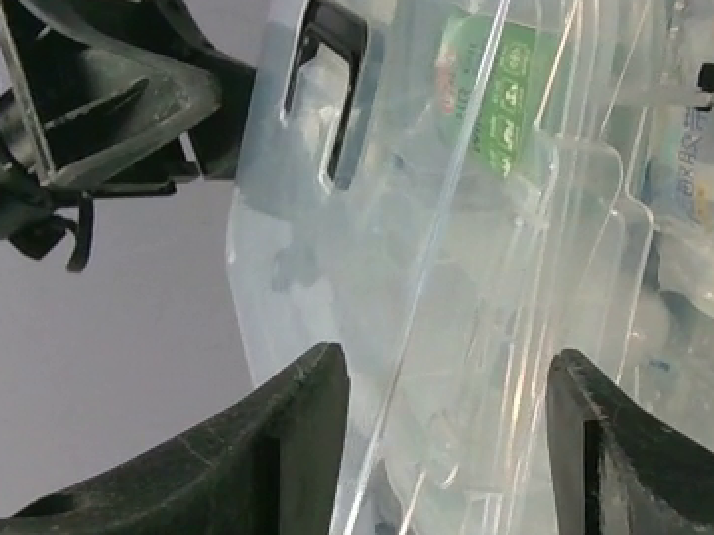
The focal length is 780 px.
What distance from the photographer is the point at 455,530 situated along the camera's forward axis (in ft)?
0.610

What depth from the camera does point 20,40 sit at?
1.134 ft

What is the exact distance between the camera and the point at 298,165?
274 mm

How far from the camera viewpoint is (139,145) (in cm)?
32.9

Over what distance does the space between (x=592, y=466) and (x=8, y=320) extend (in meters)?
0.738

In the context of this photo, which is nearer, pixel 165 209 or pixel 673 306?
pixel 673 306

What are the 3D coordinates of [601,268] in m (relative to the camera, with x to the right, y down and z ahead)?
(0.048, 0.000, 0.148)

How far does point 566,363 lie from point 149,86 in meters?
0.248

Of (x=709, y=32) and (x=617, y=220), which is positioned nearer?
(x=617, y=220)

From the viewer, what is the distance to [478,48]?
0.528 ft

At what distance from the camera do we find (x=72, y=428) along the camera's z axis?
77.7cm

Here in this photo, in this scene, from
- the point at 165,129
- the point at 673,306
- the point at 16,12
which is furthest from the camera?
the point at 16,12

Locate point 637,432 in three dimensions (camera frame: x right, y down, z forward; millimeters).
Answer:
(35, 21, 92)

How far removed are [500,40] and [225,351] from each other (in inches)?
26.90

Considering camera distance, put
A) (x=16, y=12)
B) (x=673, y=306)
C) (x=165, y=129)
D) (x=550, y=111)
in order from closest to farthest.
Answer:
(x=550, y=111) → (x=673, y=306) → (x=165, y=129) → (x=16, y=12)

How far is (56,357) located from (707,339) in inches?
25.06

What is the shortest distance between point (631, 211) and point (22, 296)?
699 mm

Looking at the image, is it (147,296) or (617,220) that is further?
(147,296)

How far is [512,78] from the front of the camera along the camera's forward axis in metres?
0.149

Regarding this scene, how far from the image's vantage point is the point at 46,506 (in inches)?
3.15

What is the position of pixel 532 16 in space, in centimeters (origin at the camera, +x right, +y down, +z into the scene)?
(3.3, -4.7, 14.2)

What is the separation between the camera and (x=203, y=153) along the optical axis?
38.8 cm
